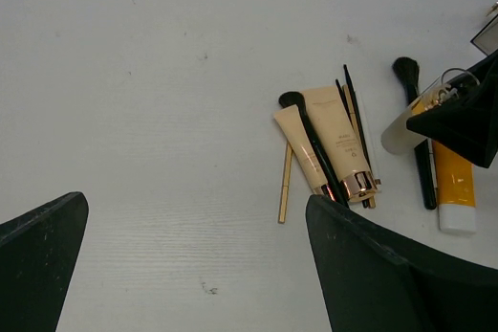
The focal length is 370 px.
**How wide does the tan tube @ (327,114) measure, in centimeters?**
3.5

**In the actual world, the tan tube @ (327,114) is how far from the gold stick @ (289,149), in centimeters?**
5.9

